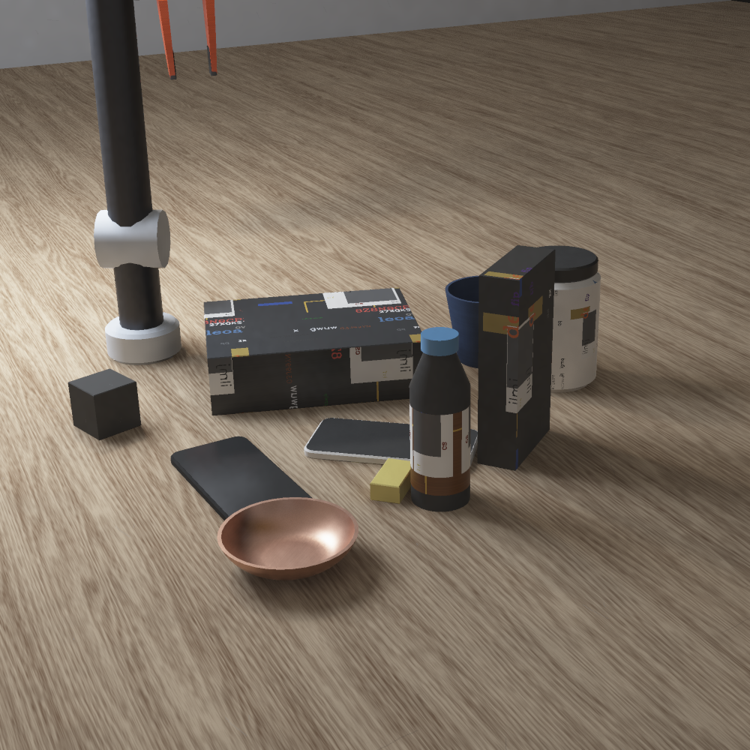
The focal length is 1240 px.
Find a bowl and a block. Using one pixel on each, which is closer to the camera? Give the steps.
Bowl: at (288, 537), depth ≈ 97.5 cm
Block: at (104, 403), depth ≈ 114.6 cm
Depths: 97.5 < 114.6
Answer: bowl
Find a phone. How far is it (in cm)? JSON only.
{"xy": [233, 475], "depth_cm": 106.6}
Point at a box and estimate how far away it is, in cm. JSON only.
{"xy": [310, 350], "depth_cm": 118.6}
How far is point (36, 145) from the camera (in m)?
2.333
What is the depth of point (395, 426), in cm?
114.7
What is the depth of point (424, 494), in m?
1.013
